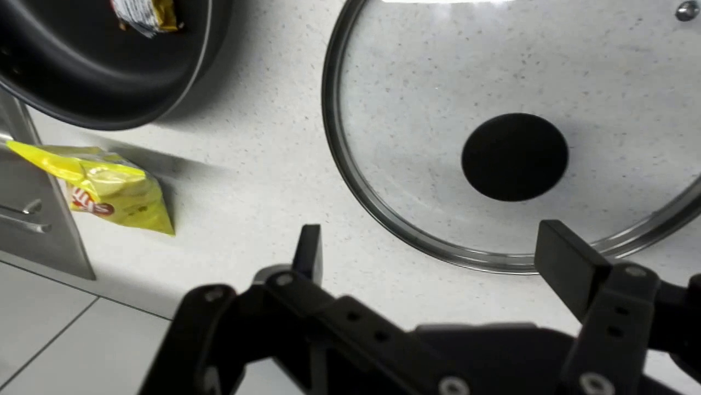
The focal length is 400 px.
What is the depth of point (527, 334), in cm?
9.6
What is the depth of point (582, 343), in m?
0.082
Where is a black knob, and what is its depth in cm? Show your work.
Pixel: (515, 157)
Edge pixels: (514, 113), (514, 201)
Size in pixels = 201 - 113 = 88 px
True size ≈ 5.5 cm
Depth = focal length * true size / size in pixels = 400 * 5.5 / 88 = 25.0 cm
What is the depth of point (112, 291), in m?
0.605
